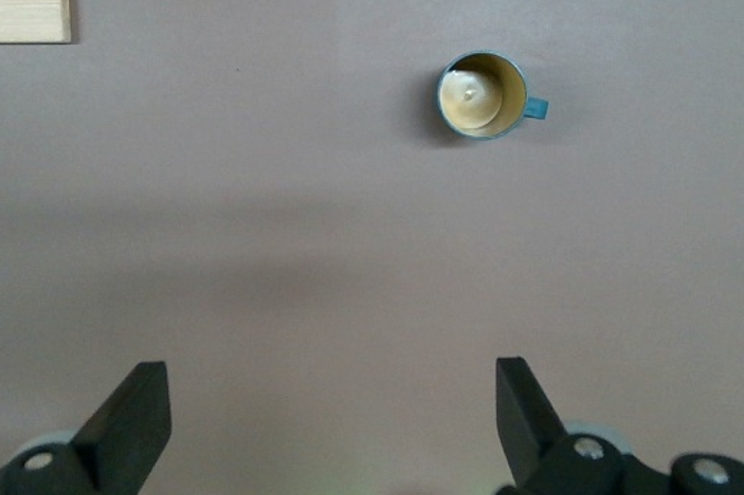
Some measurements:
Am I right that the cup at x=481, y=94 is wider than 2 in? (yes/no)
Yes.

